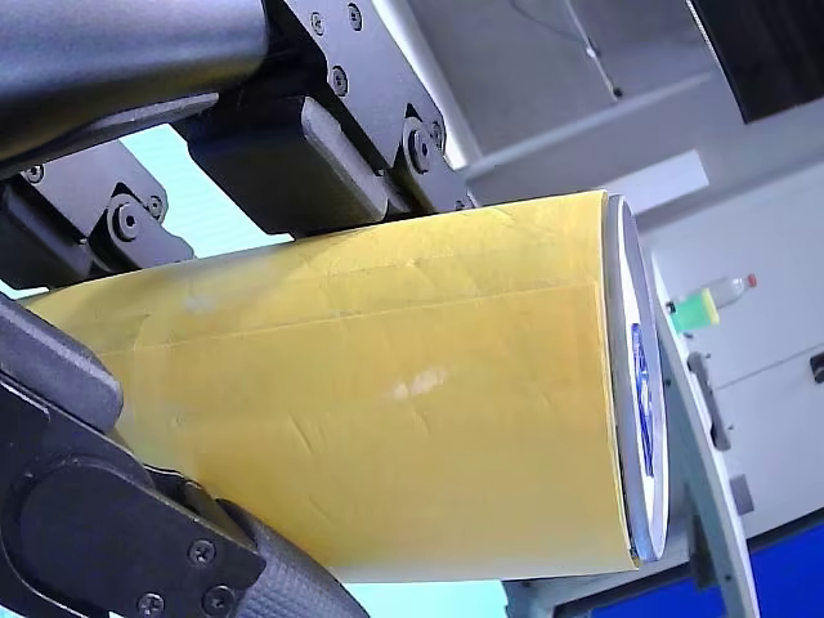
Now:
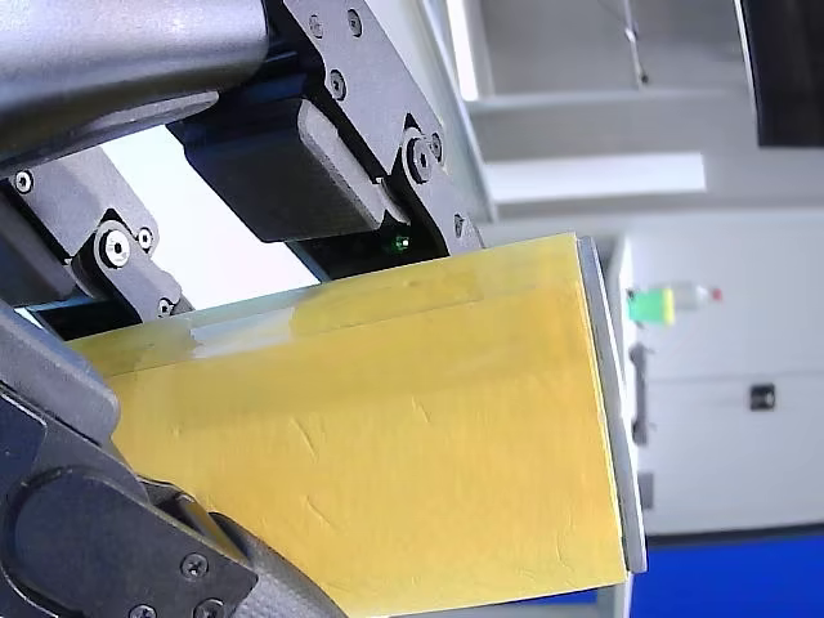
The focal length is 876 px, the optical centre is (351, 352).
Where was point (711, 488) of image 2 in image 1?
[798, 468]
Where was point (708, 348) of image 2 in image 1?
[758, 335]
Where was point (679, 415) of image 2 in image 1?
[749, 409]
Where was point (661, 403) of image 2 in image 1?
[729, 404]
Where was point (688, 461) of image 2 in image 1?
[770, 450]
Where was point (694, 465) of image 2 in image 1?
[777, 451]
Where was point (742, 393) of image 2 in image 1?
[804, 369]
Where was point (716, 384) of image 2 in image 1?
[775, 367]
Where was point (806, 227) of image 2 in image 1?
[813, 184]
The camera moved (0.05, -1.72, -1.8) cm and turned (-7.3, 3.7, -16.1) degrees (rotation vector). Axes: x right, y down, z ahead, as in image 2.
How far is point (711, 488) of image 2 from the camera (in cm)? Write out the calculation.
In image 1: (798, 468)
Lens distortion: too large to triangulate
Estimated depth ~ 233.9 cm
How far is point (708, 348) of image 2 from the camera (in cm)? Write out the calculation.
In image 1: (758, 335)
Lens distortion: too large to triangulate
Estimated depth ~ 229.1 cm
